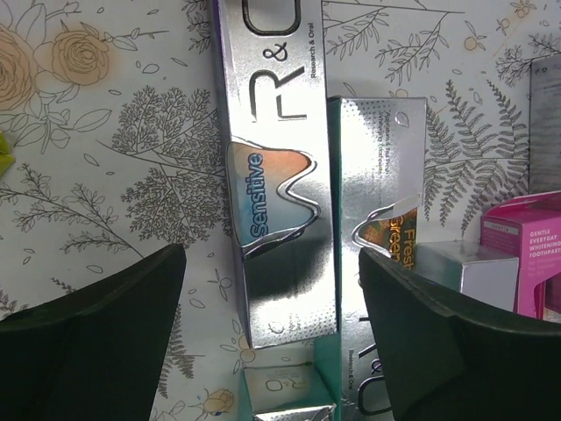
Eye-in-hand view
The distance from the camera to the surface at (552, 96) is 21 cm.
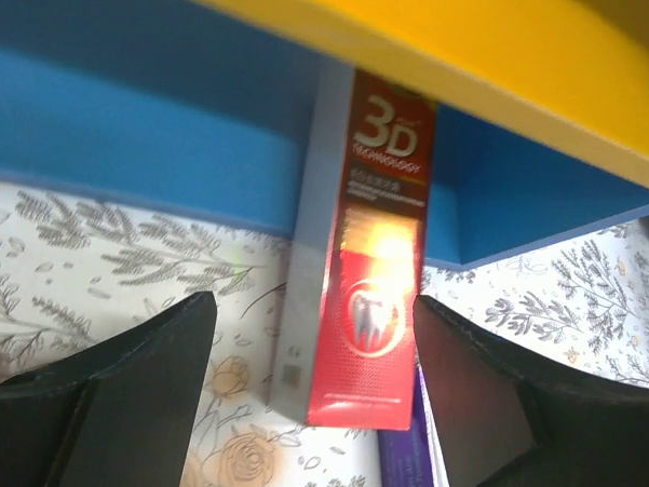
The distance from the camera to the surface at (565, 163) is 23 cm.
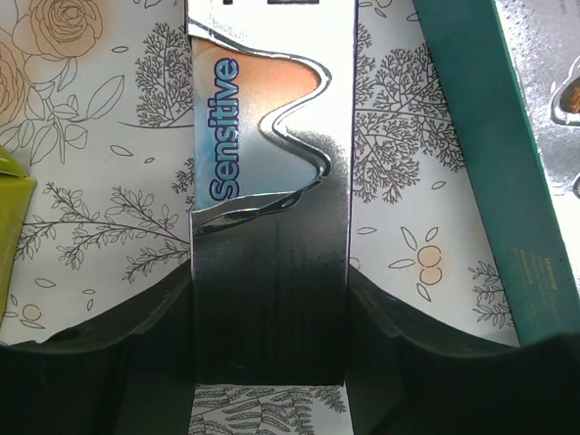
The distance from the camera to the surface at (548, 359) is 4 cm.
